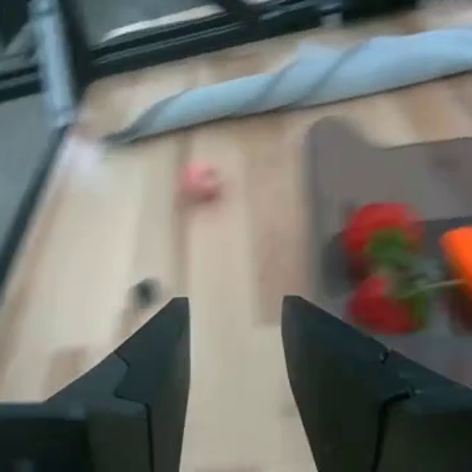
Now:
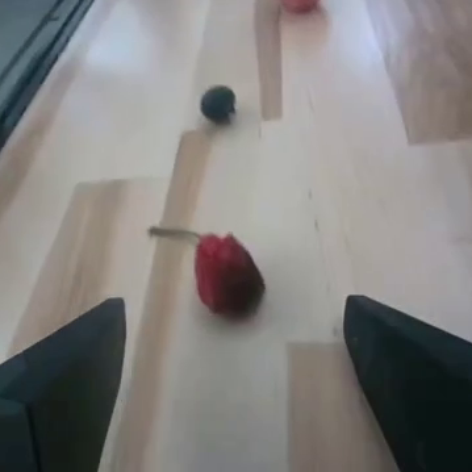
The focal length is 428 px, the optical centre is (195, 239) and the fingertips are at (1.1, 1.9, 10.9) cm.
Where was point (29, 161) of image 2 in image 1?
[18, 326]
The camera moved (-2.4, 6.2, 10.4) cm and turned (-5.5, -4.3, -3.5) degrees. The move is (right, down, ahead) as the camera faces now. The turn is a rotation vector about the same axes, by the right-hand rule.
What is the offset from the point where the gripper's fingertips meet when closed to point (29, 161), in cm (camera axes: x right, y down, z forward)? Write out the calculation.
In image 1: (18, 326)
Lens distortion: small
Corrected for the turn = (18, 326) rotated by (5.5, 4.3, 3.5) degrees = (53, 273)
Shift in y = 273 - 161 = 112 px
Pixels from centre = 273 - 239 = 34 px
Depth = (focal length * move down - pixels from centre * move ahead) / shift = (428 * 6.2 - 34 * 10.4) / 112 = (2653.6 - 353.6) / 112 = 2300 / 112 = 20.5 cm
Right of the camera = (x - centre x) * depth / focal length = (29 - 195) * 20.5 / 428 = -8.0 cm
Down from the camera = (y - centre y) * depth / focal length = (161 - 239) * 20.5 / 428 = -3.7 cm
From the fingertips = (right, down, depth) - fingertips = (-8.0, -3.7, 20.5) - (1.1, 1.9, 10.9) = (-9.1, -5.6, 9.6) cm
Between the fingers? no
